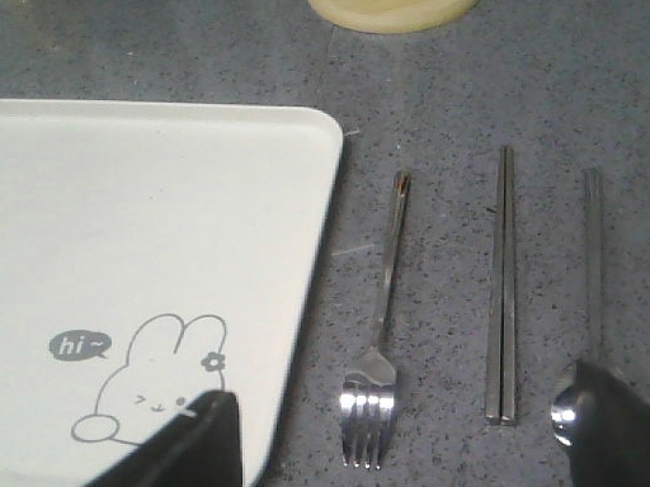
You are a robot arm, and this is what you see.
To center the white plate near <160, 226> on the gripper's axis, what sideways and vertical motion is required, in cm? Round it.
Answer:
14 cm to the left / 4 cm down
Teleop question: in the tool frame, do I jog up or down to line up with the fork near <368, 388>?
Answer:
down
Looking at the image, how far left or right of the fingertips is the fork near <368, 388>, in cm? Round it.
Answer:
2 cm to the left
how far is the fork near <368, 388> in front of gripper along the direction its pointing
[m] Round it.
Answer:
0.15 m
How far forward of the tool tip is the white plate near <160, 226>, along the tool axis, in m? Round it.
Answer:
0.25 m
